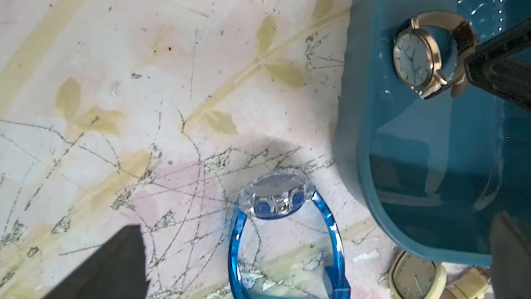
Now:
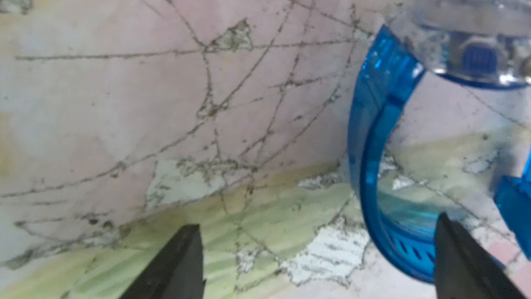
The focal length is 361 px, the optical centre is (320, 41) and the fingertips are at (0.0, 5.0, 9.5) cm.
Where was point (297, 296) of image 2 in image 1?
out of view
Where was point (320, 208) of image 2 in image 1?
out of view
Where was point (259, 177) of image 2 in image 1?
[184, 297]
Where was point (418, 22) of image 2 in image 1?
[247, 194]
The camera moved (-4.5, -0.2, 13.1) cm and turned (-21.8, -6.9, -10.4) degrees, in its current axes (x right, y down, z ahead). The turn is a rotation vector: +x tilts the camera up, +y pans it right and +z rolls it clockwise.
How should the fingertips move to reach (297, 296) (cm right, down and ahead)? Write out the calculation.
Same point in image 1: out of view, so can't triangulate
Depth by eye ≈ 11.6 cm
Right of the camera ≈ -0.7 cm
Down from the camera ≈ 7.7 cm
Offset = (right, down, depth) - fingertips = (-0.7, 7.7, 11.6) - (0.0, 5.0, 9.5) = (-0.7, 2.7, 2.1) cm
Between the fingers? no
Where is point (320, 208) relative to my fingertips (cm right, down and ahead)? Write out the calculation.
Same point in image 1: out of view, so can't triangulate
Depth by eye ≈ 11.1 cm
Right of the camera ≈ 0.0 cm
Down from the camera ≈ 4.8 cm
Offset = (right, down, depth) - fingertips = (0.0, 4.8, 11.1) - (0.0, 5.0, 9.5) = (0.0, -0.2, 1.6) cm
Between the fingers? no
